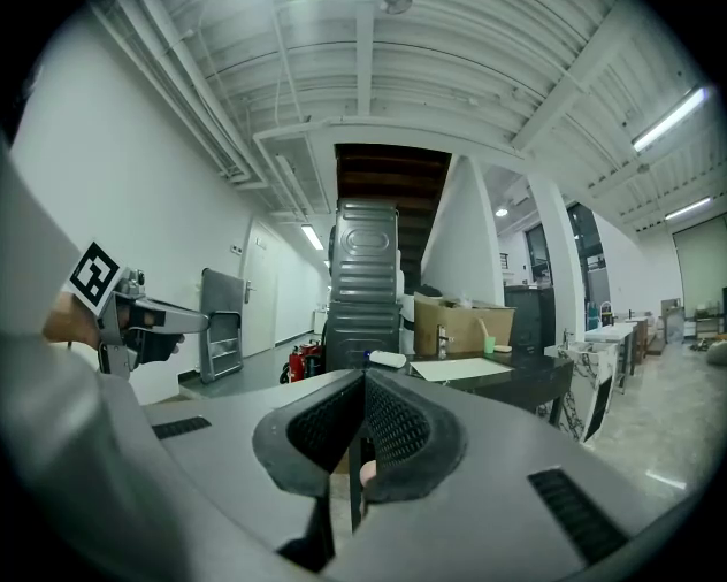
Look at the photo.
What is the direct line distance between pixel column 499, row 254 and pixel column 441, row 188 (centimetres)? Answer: 109.2 centimetres
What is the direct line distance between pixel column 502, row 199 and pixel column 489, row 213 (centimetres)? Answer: 273.4 centimetres
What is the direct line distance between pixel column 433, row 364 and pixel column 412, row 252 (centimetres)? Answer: 215.1 centimetres
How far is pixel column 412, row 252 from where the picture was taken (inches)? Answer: 104.2 inches
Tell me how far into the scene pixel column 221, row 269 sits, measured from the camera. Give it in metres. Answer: 1.786 metres
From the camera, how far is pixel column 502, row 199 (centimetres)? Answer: 285.8 centimetres
